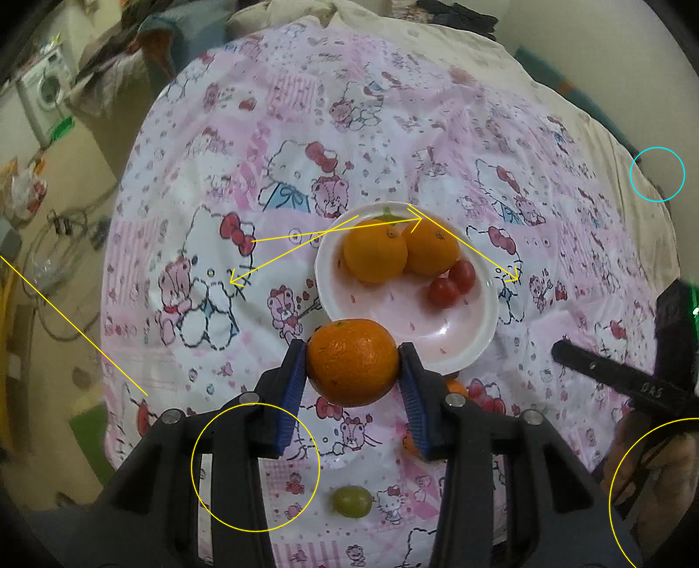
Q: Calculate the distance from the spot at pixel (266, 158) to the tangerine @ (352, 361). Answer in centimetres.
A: Around 29.1 centimeters.
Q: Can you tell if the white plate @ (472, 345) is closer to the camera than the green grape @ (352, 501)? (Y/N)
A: N
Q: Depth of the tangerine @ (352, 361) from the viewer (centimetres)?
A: Roughly 9.9 centimeters from the viewpoint.
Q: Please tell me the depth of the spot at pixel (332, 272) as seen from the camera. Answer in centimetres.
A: The camera is 25.0 centimeters from the spot at pixel (332, 272).
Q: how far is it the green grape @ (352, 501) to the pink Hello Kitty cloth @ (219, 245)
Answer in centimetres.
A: Roughly 24.8 centimeters in a straight line.
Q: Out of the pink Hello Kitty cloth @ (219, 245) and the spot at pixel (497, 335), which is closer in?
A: The pink Hello Kitty cloth @ (219, 245) sits closer.
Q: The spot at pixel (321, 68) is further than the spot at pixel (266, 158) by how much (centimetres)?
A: Looks like 10.9 centimeters.
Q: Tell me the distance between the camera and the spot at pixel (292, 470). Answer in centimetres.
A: Looks like 17.0 centimeters.
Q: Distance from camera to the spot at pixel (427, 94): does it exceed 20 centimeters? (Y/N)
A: Y
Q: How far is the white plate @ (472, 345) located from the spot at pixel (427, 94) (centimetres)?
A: Around 46.8 centimeters.
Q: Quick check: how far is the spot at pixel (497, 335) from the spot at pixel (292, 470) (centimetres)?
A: They're about 24.5 centimeters apart.
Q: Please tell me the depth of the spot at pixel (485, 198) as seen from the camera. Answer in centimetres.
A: Roughly 35.6 centimeters from the viewpoint.
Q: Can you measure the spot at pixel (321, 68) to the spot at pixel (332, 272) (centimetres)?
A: Around 44.2 centimeters.
